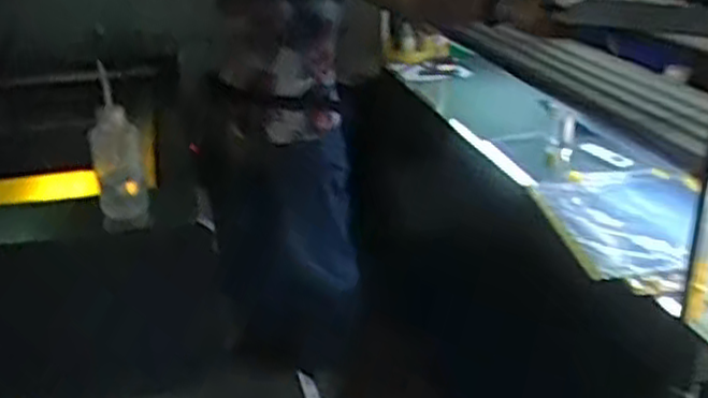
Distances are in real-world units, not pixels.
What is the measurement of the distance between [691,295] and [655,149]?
11.87 inches

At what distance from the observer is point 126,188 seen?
4.053 feet

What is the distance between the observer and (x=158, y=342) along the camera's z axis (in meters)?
1.371

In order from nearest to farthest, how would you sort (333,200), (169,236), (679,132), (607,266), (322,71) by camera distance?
(169,236) < (679,132) < (607,266) < (322,71) < (333,200)

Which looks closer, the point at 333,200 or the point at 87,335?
the point at 87,335

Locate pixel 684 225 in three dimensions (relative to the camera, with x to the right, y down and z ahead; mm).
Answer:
(726, 59, 1707)

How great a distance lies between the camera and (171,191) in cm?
126.8

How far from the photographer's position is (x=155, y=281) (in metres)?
1.308

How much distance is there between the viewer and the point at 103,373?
141.3 cm

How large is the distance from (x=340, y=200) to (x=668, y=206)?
0.828 meters

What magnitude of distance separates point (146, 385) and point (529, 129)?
1587 mm

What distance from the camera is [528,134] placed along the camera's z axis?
2.541 meters

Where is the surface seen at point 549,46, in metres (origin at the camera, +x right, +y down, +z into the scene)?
(0.495, -0.386, 1.972)

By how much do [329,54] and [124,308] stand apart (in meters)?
0.806

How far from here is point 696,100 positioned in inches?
67.52

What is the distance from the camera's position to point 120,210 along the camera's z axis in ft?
4.127

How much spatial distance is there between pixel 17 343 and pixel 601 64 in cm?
161.1

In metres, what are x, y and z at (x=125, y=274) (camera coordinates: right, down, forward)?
(-0.382, 0.126, 1.315)

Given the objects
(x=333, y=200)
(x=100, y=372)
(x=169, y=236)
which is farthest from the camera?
(x=333, y=200)

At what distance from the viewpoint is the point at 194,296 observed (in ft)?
4.288

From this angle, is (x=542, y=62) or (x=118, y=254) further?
(x=542, y=62)

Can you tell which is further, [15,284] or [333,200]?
[333,200]

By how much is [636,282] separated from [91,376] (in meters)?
1.115
